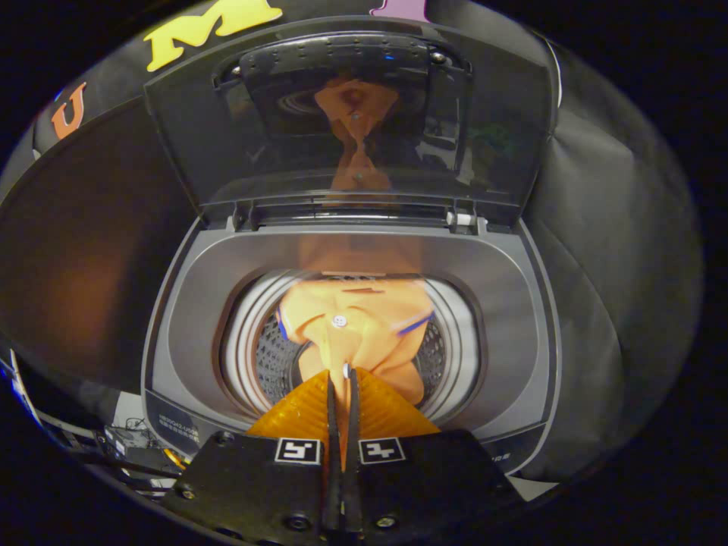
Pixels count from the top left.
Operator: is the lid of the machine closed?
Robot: no, it's standing open.
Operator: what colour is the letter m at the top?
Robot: the letter m is yellow.
Operator: Check whether the distance from the camera to the surface at 220,230 exceeds 20 cm. Write 1 for yes and 0 for no.
Robot: 1
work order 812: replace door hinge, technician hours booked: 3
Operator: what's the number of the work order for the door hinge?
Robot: the work order number is 812.
Operator: Could you estimate how far the lid at 278,144 is from the camera, in cm?
Robot: 18.1 cm
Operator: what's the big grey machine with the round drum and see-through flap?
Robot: a top-loading washing machine
Operator: How far off is the lid at 278,144 from the small black-and-white square marker at 298,450, in cm?
Robot: 24.2 cm
